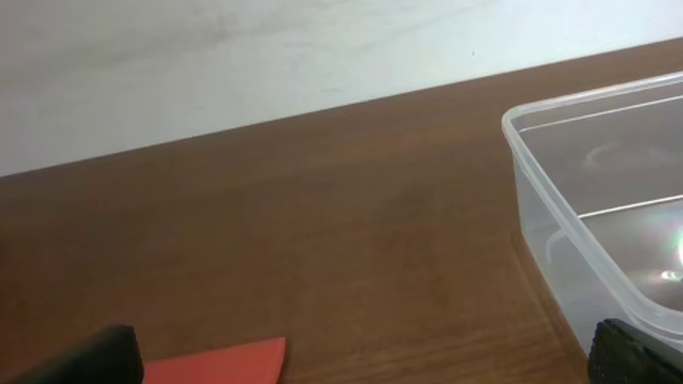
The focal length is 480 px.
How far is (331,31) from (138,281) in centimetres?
34.8

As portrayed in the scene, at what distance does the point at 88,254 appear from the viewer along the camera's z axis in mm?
459

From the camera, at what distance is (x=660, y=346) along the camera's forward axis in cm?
7.6

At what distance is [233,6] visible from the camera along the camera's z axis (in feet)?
1.805

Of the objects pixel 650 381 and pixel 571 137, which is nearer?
pixel 650 381

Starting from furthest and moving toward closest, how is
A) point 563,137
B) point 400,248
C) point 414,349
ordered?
point 400,248, point 563,137, point 414,349

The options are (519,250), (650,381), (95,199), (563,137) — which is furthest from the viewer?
(95,199)

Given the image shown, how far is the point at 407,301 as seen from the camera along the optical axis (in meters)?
0.321

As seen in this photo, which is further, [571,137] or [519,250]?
[519,250]

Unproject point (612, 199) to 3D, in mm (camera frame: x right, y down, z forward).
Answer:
(200, 6, 339)

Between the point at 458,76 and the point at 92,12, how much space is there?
44.1 cm

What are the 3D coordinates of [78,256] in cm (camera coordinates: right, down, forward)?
(-24.7, 6.0, 46.1)

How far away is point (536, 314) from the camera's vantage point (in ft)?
0.944

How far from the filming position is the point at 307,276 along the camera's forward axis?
364 mm

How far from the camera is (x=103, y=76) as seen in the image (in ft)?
1.941

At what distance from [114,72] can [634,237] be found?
1.900ft

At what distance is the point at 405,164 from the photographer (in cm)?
46.3

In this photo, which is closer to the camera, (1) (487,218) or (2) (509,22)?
(1) (487,218)

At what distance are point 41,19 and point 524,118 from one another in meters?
0.552

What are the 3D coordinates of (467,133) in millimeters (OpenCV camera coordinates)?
(132, -61, 488)

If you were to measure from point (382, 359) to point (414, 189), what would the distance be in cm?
17.8

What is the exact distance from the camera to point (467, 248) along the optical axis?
1.142 ft

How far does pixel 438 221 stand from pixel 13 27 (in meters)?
0.536
